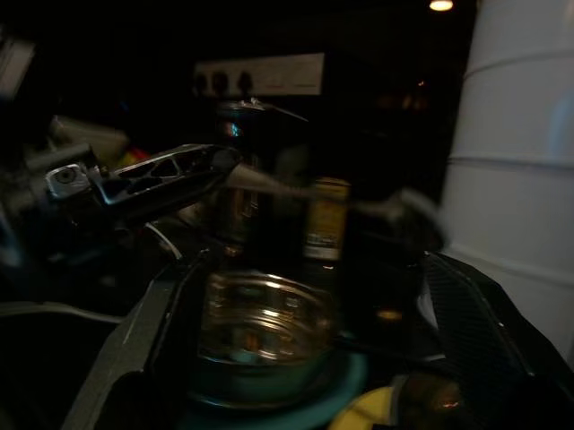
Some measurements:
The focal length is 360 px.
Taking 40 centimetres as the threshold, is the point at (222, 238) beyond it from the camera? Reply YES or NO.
YES
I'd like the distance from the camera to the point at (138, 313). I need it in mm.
76 millimetres
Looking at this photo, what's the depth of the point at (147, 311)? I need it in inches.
3.0 inches
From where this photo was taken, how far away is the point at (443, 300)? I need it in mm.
96 millimetres
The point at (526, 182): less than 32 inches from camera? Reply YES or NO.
YES
